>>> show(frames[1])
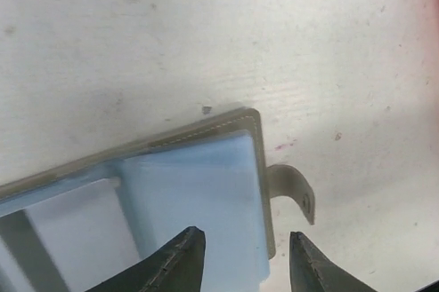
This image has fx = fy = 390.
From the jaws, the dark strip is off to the left as seen in the photo.
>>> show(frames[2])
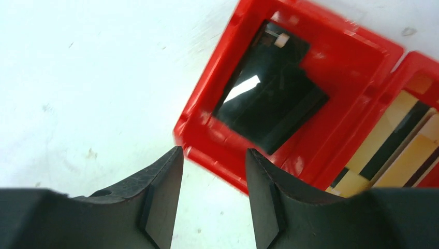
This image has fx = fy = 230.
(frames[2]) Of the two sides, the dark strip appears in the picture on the right.
